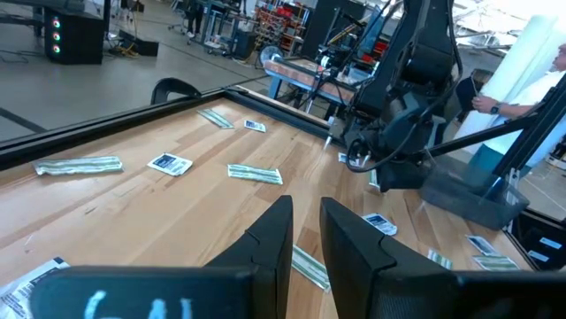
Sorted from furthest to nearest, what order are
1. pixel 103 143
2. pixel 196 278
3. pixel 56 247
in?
pixel 103 143 > pixel 56 247 > pixel 196 278

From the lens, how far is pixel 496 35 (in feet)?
9.65

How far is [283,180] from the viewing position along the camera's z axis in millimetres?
493

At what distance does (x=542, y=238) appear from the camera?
77.6 centimetres

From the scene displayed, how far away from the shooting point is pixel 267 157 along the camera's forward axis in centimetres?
55.1

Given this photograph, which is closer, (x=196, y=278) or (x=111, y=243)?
(x=196, y=278)

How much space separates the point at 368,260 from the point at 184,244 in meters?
0.28

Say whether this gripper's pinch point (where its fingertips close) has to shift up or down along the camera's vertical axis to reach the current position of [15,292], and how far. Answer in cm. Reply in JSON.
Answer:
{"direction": "down", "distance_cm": 7.8}

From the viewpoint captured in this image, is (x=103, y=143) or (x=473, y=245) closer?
(x=103, y=143)

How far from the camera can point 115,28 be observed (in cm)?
411.9

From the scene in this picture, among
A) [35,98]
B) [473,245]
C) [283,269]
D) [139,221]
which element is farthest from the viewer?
[35,98]

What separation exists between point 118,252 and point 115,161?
16.1 cm

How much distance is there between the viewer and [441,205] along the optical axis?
615mm

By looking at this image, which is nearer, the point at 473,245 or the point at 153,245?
the point at 153,245

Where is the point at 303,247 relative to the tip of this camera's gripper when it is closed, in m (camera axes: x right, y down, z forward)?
(0.013, 0.087, 0.247)

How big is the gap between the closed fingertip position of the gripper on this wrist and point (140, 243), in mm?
240

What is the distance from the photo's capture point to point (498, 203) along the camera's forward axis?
0.59 metres

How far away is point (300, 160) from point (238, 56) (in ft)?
13.92

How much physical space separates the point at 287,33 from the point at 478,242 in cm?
397.2

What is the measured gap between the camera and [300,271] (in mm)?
318

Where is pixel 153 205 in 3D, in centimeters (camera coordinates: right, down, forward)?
(-15.6, 5.0, 33.7)

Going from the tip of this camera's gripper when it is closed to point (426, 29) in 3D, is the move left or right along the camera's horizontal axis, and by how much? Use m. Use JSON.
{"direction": "right", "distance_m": 0.201}

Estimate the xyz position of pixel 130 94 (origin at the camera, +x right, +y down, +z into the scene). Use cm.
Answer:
(-168.7, -73.9, 309.9)

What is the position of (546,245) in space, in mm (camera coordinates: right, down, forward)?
(709, 227, 770)

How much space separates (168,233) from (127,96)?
3230mm

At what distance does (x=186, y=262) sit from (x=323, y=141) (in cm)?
53.3

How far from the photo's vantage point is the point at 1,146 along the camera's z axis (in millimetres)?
320
